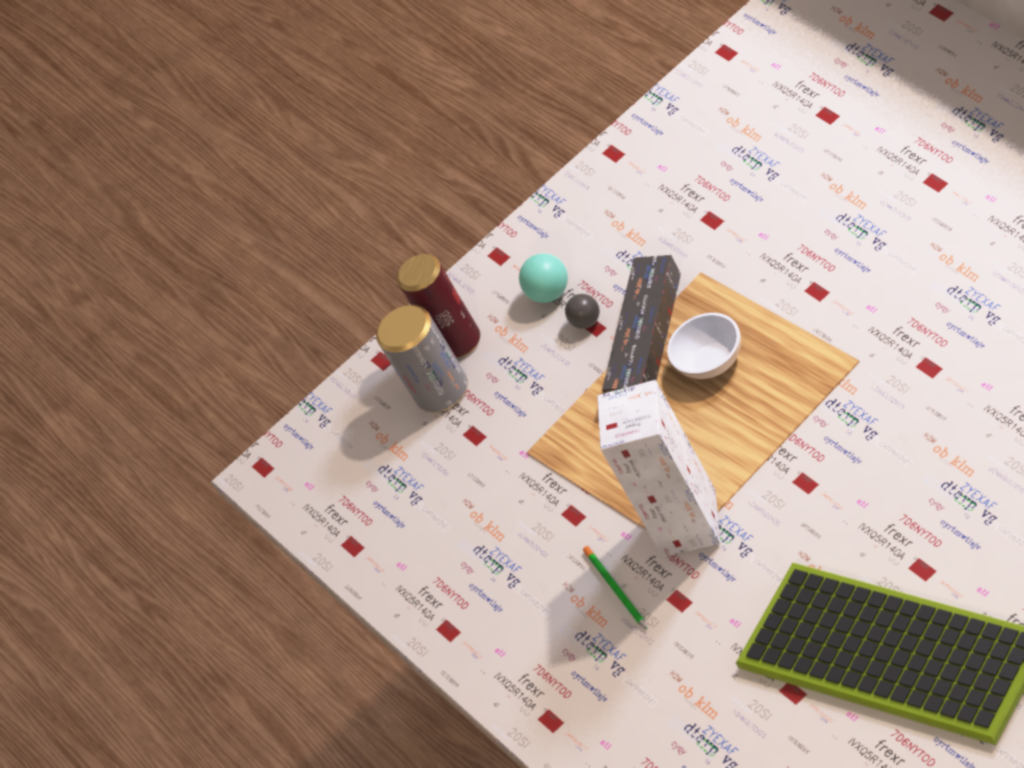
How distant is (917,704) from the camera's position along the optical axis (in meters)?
3.374

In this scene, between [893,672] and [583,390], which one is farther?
[583,390]

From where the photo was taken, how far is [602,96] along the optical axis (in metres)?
5.144

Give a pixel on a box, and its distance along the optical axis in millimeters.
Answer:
(643, 322), 3791 millimeters

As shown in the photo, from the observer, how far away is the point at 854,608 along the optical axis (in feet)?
11.397

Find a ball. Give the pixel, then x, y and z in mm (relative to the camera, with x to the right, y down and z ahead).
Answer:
[543,277], at (36, -121, 3877)

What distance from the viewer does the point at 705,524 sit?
3.581 m

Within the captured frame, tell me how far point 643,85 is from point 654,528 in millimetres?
1656

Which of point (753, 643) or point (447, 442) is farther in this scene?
point (447, 442)

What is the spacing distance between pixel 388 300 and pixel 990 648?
5.993 ft

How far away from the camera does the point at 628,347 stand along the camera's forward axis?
12.390 ft

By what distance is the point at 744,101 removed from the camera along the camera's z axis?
157.56 inches

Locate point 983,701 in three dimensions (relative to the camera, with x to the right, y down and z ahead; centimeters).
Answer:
(46.4, 31.2, 335.2)

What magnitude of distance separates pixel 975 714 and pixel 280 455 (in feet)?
3.142

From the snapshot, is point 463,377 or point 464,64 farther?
point 464,64

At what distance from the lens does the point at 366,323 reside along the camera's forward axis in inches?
198.08

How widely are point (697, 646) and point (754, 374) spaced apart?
1.154 ft

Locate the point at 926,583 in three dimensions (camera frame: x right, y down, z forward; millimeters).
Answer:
(424, 204, 3481)

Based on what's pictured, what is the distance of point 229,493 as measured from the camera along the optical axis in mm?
3918
